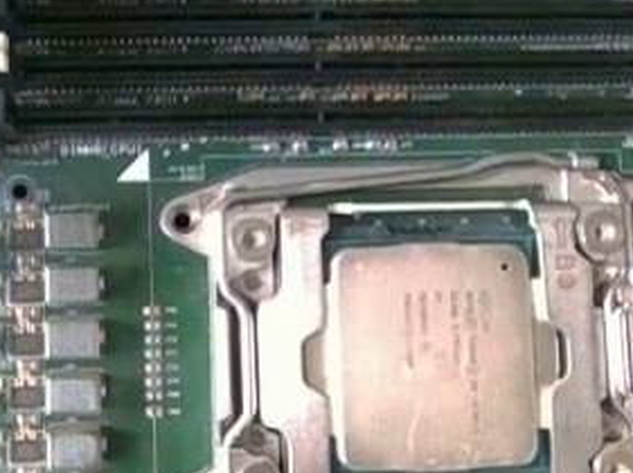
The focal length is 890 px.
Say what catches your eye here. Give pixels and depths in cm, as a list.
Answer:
- cpu cover (253, 334): 17.1 cm

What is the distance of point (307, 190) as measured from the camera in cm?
17.6

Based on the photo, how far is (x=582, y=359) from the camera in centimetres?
18.1

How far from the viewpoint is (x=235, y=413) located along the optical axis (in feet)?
0.560

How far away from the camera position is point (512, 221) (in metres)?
0.183

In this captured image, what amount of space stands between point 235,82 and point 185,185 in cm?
2.3

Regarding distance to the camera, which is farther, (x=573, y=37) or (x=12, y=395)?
(x=573, y=37)

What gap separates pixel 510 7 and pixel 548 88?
18 mm

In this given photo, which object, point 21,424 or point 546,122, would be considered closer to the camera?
point 21,424

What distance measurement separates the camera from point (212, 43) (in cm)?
17.8

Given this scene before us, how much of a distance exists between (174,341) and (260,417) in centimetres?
2.2

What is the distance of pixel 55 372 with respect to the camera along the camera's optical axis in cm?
16.3

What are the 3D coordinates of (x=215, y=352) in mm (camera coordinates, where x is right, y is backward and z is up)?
(-20, -171, -22)

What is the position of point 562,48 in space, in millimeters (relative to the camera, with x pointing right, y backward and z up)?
(50, -189, 39)

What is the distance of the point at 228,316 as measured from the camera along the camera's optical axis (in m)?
0.171

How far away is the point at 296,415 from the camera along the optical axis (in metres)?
0.169
